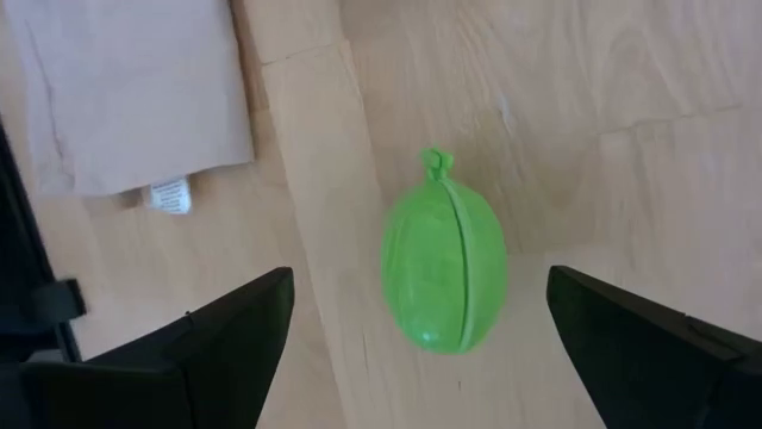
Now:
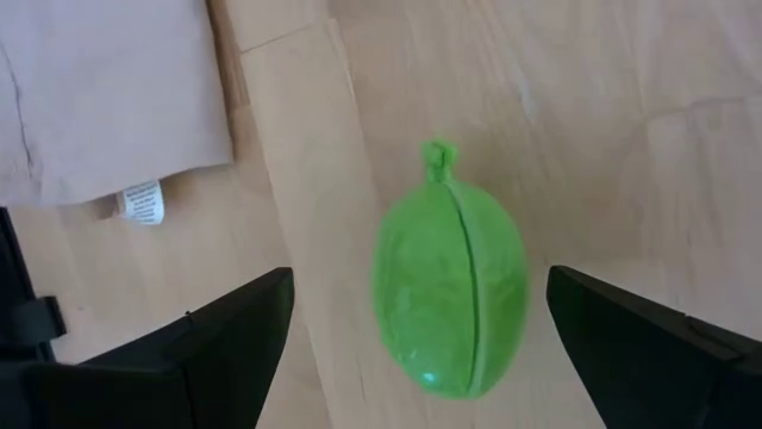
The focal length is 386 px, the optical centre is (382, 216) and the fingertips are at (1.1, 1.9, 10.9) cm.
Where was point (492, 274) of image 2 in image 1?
[479, 256]
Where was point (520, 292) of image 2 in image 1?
[502, 269]
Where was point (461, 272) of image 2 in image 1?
[456, 256]
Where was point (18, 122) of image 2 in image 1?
[50, 120]
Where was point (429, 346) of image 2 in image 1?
[427, 313]
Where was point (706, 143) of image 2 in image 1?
[643, 155]
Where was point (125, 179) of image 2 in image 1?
[152, 175]
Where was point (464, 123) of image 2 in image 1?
[456, 132]
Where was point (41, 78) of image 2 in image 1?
[73, 80]
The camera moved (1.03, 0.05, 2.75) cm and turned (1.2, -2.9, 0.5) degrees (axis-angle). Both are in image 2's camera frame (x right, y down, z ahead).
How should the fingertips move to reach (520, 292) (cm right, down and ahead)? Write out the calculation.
In image 1: (502, 269)
Lens distortion: small
With the camera's turn undone = (502, 269) rotated by (-1.2, 2.9, -0.5) degrees = (525, 277)
Parallax in y = 277 - 292 = -15 px
Pixels from centre = 277 - 216 = 61 px
Depth = (focal length * move down - pixels from centre * move ahead) / parallax = (386 * 0.05 - 61 * 2.75) / (-15) = (19.3 - 167.75) / (-15) = -148.45 / (-15) = 9.9 cm
Right of the camera = (x - centre x) * depth / focal length = (520 - 382) * 9.9 / 386 = 3.5 cm
Down from the camera = (y - centre y) * depth / focal length = (292 - 216) * 9.9 / 386 = 1.9 cm
Offset = (right, down, depth) - fingertips = (3.5, 1.9, 9.9) - (1.1, 1.9, 10.9) = (2.4, 0.0, -1.0) cm
Would the fingertips close on that exact spot? maybe
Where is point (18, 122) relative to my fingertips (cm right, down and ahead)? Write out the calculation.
In image 1: (50, 120)
Lens distortion: small
With the camera's turn undone = (50, 120) rotated by (-1.2, 2.9, -0.5) degrees = (83, 135)
Parallax in x = 83 - 18 = 65 px
Pixels from centre = 83 - 382 = -299 px
Depth = (focal length * move right - pixels from centre * move ahead) / parallax = (386 * 1.03 - (-299) * 2.75) / 65 = (397.58 - (-822.25)) / 65 = 1219.83 / 65 = 18.8 cm
Right of the camera ≈ -17.9 cm
Down from the camera ≈ -4.6 cm
Offset = (right, down, depth) - fingertips = (-17.9, -4.6, 18.8) - (1.1, 1.9, 10.9) = (-19.0, -6.5, 7.9) cm
Would the fingertips close on that exact spot? no
